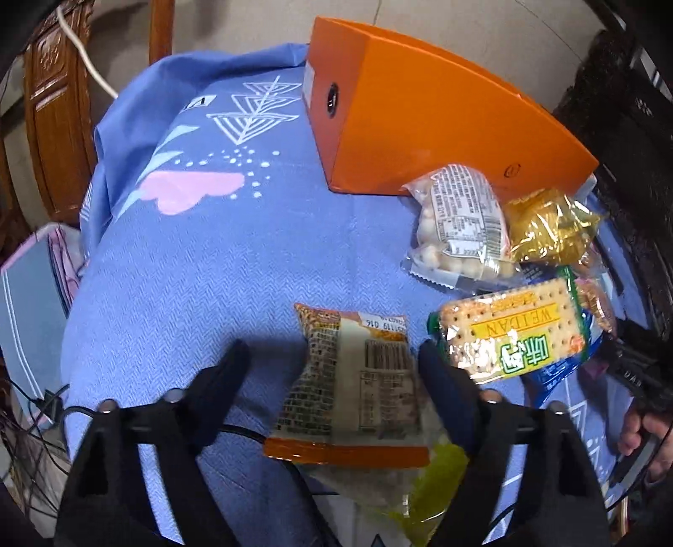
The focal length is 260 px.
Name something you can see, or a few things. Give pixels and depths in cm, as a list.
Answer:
- orange box (421, 118): 13.1 cm
- brown-and-orange snack packet (358, 387): 9.4 cm
- cracker pack (513, 328): 11.3 cm
- golden packet (547, 227): 11.3 cm

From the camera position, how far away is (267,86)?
11.32 inches

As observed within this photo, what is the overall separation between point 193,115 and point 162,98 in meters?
0.077

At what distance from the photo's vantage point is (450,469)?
0.272 feet

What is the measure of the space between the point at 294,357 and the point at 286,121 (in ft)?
0.768

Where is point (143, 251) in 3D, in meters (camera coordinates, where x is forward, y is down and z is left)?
(0.134, -0.017, 0.122)

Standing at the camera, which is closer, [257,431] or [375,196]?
[257,431]

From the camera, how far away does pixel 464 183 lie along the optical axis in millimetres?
146

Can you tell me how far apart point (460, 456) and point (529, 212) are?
141mm

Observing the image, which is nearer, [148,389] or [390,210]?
[148,389]

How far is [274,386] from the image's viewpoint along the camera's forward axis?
114 mm

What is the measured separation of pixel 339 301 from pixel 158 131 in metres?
0.323

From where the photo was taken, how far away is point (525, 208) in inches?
4.97

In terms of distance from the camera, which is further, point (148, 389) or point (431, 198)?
point (431, 198)

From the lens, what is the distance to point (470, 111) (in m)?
0.125

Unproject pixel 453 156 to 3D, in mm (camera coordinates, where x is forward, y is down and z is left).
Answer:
(160, -89, -88)

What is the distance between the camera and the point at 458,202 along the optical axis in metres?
0.141

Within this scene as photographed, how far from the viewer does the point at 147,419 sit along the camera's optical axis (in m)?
0.054
